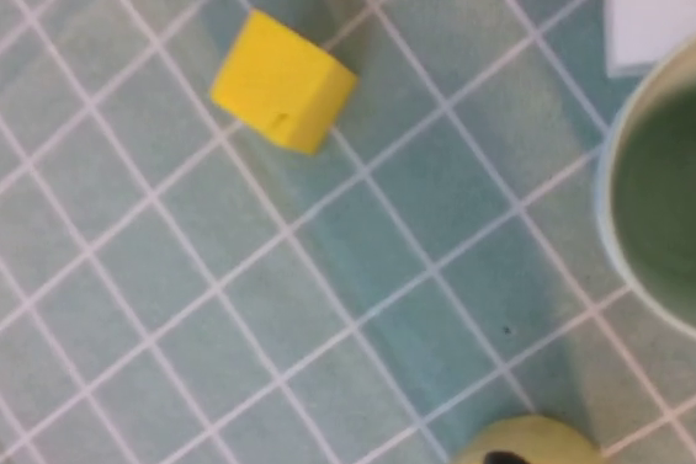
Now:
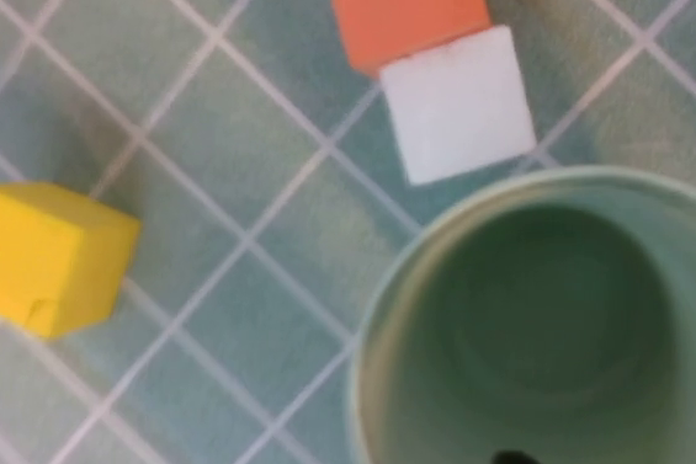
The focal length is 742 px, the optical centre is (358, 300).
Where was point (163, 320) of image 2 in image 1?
[356, 165]
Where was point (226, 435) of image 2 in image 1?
[388, 270]
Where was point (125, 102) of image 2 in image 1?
out of view
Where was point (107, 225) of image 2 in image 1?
[343, 67]
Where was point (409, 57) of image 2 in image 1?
out of view
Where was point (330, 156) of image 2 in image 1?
[535, 45]
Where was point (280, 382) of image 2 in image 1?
[445, 232]
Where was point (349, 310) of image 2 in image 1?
[519, 179]
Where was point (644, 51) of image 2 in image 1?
out of view
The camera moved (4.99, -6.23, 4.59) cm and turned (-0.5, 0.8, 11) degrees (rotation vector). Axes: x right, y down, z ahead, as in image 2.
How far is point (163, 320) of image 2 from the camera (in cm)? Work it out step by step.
Same point in image 1: (356, 165)
Lens distortion: small
Corrected for the turn = (356, 165) rotated by (0.5, -0.8, -11) degrees = (319, 162)
Shift in y = 162 - 320 = -158 px
Pixels from centre = 162 - 300 = -138 px
Depth = (focal length * move down - pixels from centre * move ahead) / shift = (742 * (-6.23) - (-138) * 4.59) / (-158) = (-4622.66 - (-633.42)) / (-158) = -3989.24 / (-158) = 25.2 cm
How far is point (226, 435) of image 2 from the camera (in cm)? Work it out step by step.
Same point in image 1: (388, 270)
Lens distortion: small
Corrected for the turn = (388, 270) rotated by (0.5, -0.8, -11) degrees = (371, 259)
Shift in y = 259 - 435 = -176 px
Pixels from centre = 259 - 300 = -41 px
Depth = (focal length * move down - pixels from centre * move ahead) / shift = (742 * (-6.23) - (-41) * 4.59) / (-176) = (-4622.66 - (-188.19)) / (-176) = -4434.47 / (-176) = 25.2 cm
